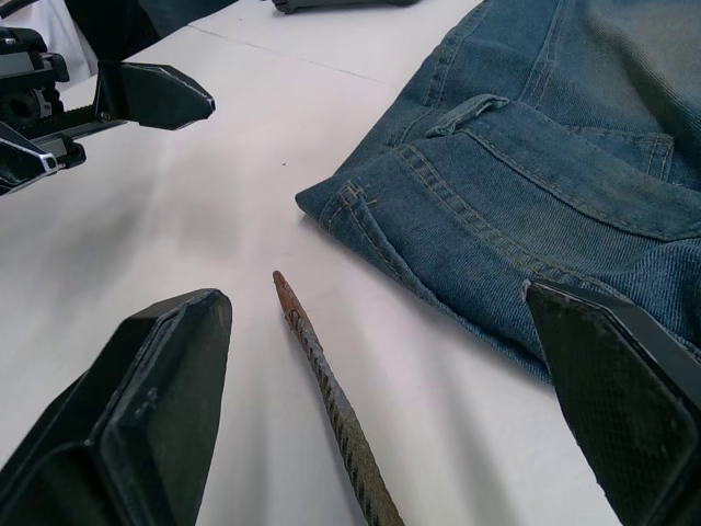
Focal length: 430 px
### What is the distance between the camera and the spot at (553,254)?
In this image, the depth of the spot at (553,254) is roughly 17.3 cm.

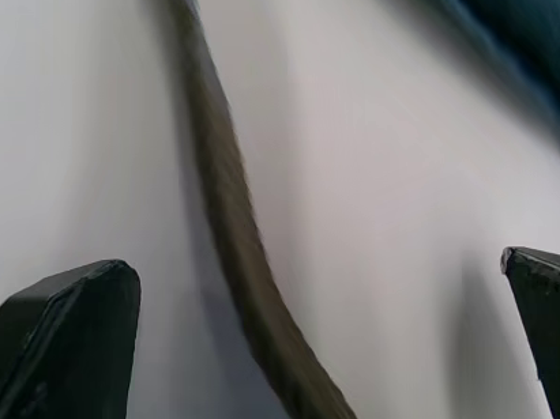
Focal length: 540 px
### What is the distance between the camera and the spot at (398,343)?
In this image, the depth of the spot at (398,343) is roughly 11.0 cm.

